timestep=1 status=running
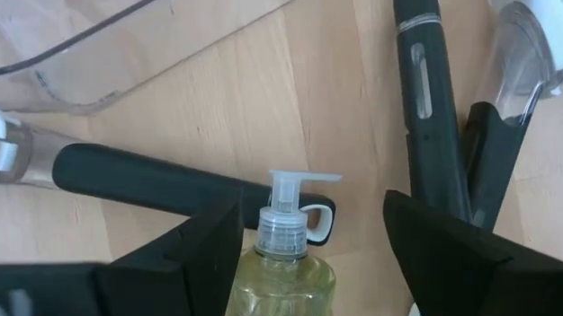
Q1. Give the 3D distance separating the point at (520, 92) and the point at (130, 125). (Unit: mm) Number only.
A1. 247

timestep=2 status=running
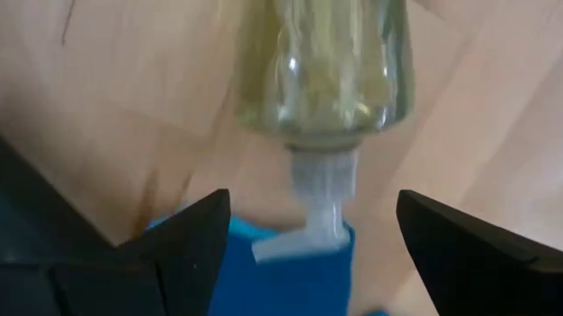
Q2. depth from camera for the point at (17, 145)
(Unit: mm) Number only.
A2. 125

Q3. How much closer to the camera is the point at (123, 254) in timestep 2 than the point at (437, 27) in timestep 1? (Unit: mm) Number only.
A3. 106

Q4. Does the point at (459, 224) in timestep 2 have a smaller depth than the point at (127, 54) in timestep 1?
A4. yep

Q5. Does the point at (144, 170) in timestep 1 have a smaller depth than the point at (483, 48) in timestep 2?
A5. nope

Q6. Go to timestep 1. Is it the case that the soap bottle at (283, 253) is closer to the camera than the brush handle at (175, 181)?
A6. yep

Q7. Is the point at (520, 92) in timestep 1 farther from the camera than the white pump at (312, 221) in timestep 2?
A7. yep

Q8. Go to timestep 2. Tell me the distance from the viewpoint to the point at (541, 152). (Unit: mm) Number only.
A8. 162

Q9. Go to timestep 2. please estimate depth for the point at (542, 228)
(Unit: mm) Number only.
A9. 179

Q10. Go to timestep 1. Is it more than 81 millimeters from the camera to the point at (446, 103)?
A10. yep

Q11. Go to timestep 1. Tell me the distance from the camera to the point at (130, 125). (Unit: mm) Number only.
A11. 192

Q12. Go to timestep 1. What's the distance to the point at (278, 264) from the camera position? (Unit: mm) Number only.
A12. 138

